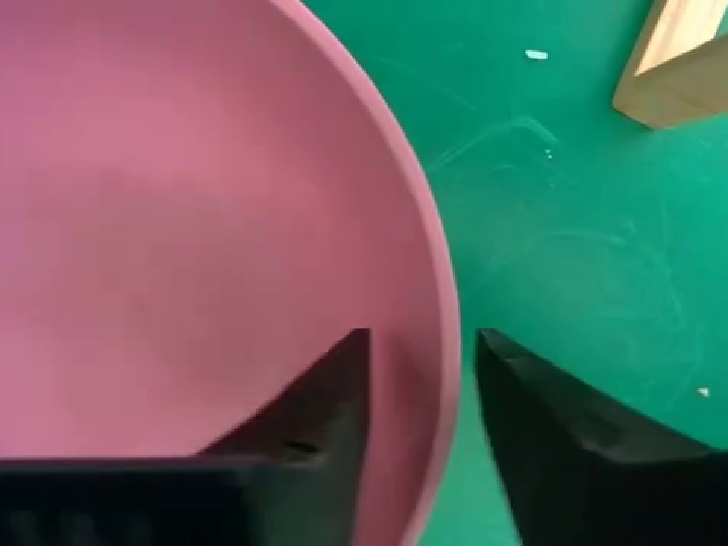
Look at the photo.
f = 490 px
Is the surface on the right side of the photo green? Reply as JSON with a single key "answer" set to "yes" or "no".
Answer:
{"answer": "yes"}
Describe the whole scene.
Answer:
A large pink dish or bowl fills the left side of the view, resting on a green surface with faint marks and a few small white specks. Part of a light wooden object shows in the top right corner. Two dark, blurry gripper fingers reach in from the bottom, one on each side of the pink rim.
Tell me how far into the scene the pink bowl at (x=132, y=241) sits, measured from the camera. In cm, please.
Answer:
14.6 cm.
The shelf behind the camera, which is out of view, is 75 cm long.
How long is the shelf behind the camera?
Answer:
75 cm
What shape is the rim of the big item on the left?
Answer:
Curved, like part of a circle
